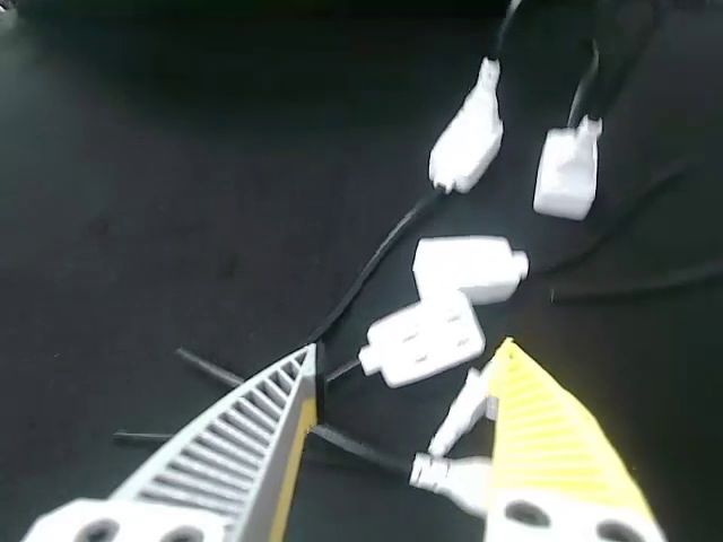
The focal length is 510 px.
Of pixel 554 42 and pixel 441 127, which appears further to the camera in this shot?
pixel 554 42

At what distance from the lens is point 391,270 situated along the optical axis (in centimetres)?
27.5

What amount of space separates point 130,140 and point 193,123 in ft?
0.138

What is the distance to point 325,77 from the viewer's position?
360 mm

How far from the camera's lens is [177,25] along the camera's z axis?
0.404 meters

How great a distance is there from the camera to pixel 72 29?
410mm

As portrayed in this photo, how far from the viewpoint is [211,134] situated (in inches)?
13.28

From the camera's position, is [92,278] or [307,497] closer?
[307,497]

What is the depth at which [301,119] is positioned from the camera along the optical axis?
340 millimetres

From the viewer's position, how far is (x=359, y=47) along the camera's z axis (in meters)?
0.375

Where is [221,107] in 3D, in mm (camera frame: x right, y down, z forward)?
(-87, -107, 350)

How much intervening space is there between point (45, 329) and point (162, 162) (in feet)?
0.396

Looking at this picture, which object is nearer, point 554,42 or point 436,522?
point 436,522

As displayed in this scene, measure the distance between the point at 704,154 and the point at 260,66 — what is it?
0.957ft

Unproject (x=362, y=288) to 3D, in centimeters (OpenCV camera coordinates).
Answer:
(0.6, 1.2, 27.0)

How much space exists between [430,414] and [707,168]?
218 millimetres

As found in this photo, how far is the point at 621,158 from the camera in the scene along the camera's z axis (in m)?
0.304

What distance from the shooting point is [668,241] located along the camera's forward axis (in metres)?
0.273

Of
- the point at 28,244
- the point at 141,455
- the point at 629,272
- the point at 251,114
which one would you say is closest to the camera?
the point at 141,455

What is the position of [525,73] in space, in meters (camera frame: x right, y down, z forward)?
(0.118, -0.129, 0.348)

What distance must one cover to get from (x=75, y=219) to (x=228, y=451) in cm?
26.6

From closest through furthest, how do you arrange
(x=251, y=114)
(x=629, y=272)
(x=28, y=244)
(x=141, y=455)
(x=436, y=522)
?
1. (x=436, y=522)
2. (x=141, y=455)
3. (x=629, y=272)
4. (x=28, y=244)
5. (x=251, y=114)

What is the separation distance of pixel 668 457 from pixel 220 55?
0.367 m
